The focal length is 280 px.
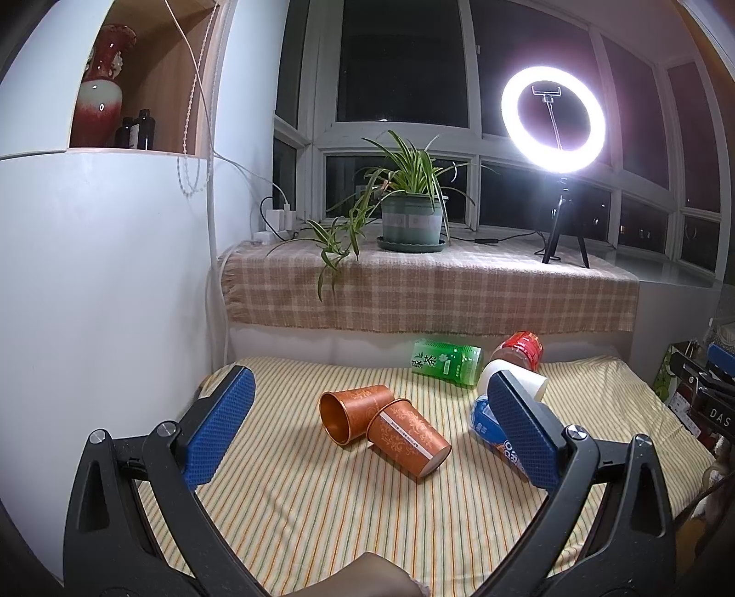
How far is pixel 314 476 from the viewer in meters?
0.267

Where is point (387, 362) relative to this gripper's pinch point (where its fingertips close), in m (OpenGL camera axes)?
(0.036, -0.098, -0.387)

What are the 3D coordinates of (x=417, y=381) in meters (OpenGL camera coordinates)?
(0.082, -0.151, -0.454)

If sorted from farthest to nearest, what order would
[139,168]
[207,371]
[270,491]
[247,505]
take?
[207,371] → [139,168] → [270,491] → [247,505]

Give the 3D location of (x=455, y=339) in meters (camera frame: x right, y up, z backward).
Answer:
(0.159, -0.087, -0.496)

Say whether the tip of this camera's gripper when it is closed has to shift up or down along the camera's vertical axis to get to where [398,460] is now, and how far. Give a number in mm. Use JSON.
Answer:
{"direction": "down", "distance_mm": 151}

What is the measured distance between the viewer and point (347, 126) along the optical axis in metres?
1.045

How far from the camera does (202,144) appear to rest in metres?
0.400

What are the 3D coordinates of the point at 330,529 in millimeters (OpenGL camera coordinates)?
(-37, -232, -202)

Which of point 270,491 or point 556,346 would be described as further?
point 556,346

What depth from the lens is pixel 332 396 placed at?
1.098ft

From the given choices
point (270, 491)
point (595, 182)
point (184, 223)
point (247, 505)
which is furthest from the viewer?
point (595, 182)

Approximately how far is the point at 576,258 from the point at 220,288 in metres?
0.820

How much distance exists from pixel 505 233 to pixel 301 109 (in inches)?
40.68

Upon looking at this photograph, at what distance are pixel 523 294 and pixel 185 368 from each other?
61.5 centimetres

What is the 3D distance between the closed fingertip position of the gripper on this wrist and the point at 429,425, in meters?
0.205

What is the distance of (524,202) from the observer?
112.1 cm

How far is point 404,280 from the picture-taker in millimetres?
471

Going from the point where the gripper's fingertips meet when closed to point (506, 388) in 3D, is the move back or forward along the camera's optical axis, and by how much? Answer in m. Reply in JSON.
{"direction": "back", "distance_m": 0.041}

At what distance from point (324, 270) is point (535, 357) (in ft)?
1.263

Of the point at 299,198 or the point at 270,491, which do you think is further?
the point at 299,198

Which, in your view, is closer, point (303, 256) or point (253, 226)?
point (303, 256)

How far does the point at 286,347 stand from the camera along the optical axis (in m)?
0.529

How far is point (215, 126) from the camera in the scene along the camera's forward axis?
40.9 centimetres

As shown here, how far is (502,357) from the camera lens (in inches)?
16.15

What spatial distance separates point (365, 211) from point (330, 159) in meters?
0.866

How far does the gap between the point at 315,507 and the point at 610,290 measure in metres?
0.651
